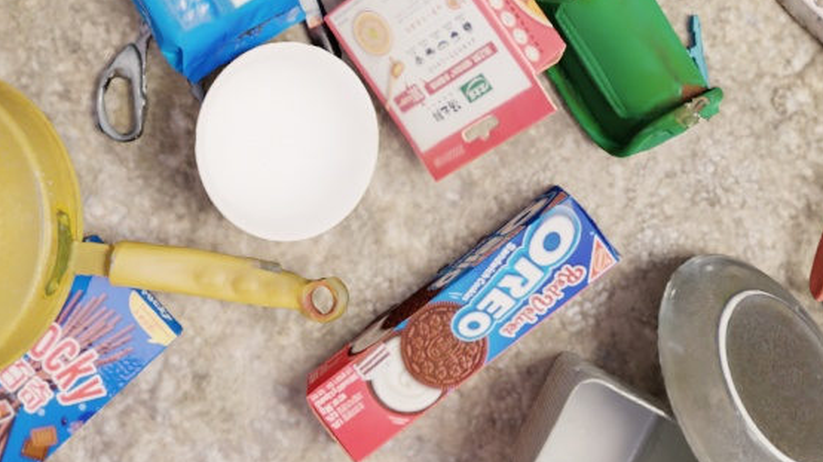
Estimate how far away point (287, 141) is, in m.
0.80
